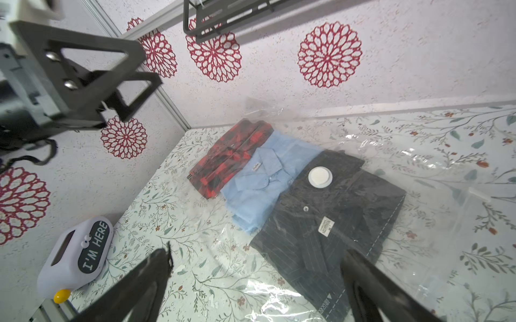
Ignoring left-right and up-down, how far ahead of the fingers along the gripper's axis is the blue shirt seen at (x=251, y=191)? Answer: Around 349mm to go.
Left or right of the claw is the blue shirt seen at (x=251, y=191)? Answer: I'm going with left.
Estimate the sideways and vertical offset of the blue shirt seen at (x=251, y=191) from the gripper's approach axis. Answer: It's 15mm left and 216mm down.
